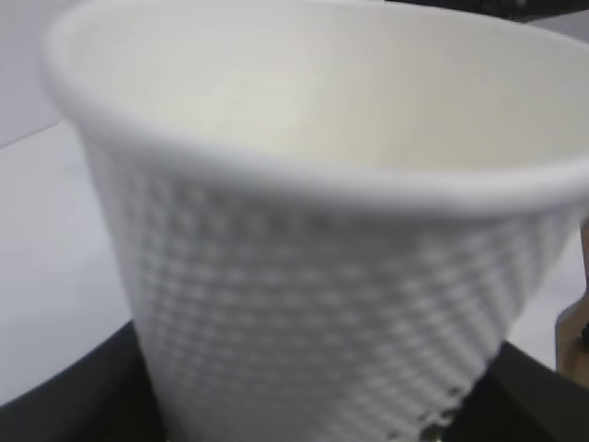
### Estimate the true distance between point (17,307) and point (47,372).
Around 2.7 in

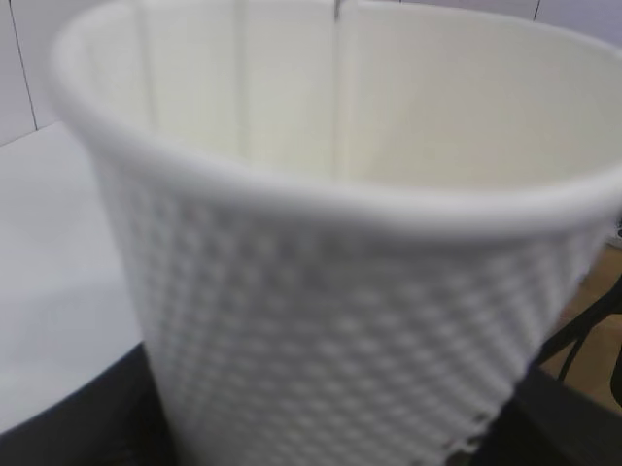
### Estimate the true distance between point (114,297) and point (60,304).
Around 1.4 in

